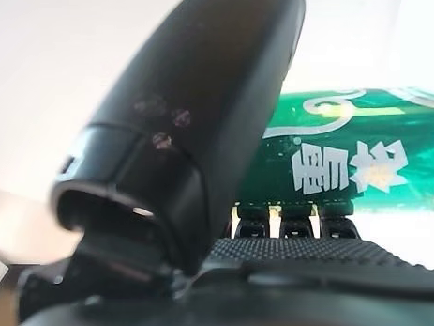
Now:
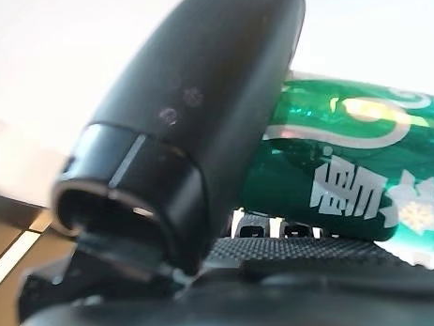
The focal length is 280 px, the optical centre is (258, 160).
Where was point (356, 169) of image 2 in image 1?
[322, 149]
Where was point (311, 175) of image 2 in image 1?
[289, 162]
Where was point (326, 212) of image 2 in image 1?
[309, 192]
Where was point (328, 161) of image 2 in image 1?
[299, 148]
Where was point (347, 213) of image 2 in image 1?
[325, 188]
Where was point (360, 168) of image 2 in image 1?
[325, 148]
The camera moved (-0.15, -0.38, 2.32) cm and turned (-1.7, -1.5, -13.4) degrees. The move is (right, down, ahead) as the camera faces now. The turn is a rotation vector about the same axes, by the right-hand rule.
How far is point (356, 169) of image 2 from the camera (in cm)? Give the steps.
In image 1: (322, 149)
Lens distortion: small
With the camera's turn undone = (322, 149) rotated by (1.7, 1.5, 13.4) degrees = (332, 157)
Shift in x = 332 - 356 = -24 px
Pixels from centre = 332 - 258 = 74 px
Depth = (focal length · move right - pixels from centre · move ahead) / shift = (280 · (-0.15) - 74 · 2.32) / (-24) = (-42 - 171.68) / (-24) = -213.68 / (-24) = 8.9 cm
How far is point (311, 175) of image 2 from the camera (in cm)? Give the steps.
In image 1: (289, 162)
Lens distortion: small
With the camera's turn undone = (289, 162) rotated by (1.7, 1.5, 13.4) degrees = (296, 162)
Shift in x = 296 - 311 = -15 px
Pixels from centre = 296 - 258 = 38 px
Depth = (focal length · move right - pixels from centre · move ahead) / shift = (280 · (-0.15) - 38 · 2.32) / (-15) = (-42 - 88.16) / (-15) = -130.16 / (-15) = 8.7 cm
